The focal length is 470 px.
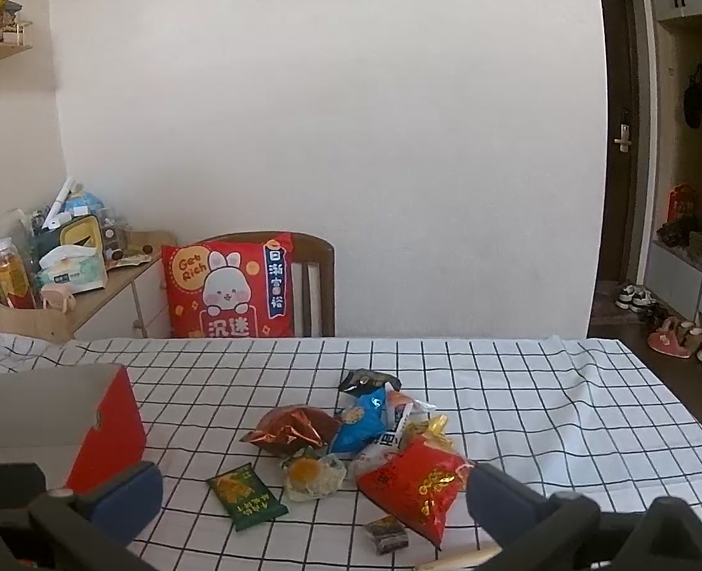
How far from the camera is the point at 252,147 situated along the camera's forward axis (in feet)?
4.075

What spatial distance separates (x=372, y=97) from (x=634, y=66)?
243.6 centimetres

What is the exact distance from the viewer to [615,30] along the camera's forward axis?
2430 millimetres

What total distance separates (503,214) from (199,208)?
0.863 metres

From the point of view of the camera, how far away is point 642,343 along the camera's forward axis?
2223 millimetres

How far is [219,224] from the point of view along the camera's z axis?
51.93 inches

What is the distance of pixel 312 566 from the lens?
346 millimetres

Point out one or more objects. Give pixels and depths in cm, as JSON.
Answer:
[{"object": "blue packet", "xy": [359, 421], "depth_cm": 47.3}, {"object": "egg-print packet", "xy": [315, 475], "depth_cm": 41.6}, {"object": "small dark sweet", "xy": [385, 534], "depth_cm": 34.9}, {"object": "pale stick-shaped snack", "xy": [458, 559], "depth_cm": 33.7}, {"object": "dark packet", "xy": [369, 381], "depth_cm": 56.9}, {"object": "green packet", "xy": [247, 498], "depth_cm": 40.9}]

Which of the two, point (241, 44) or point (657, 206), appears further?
point (657, 206)

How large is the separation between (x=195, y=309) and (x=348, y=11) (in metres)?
0.899

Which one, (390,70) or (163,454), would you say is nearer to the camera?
(163,454)

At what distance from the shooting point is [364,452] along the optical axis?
0.458 meters

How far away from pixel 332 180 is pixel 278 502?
3.229ft

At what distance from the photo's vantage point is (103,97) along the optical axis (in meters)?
1.182

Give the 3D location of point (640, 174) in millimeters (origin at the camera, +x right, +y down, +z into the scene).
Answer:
(1928, -807, 2686)

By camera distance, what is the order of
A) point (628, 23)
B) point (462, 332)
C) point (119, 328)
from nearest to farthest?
point (119, 328) < point (462, 332) < point (628, 23)

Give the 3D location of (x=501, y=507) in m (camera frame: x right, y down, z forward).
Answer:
(0.037, 0.051, 0.099)

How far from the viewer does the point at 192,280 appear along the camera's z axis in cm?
120.5
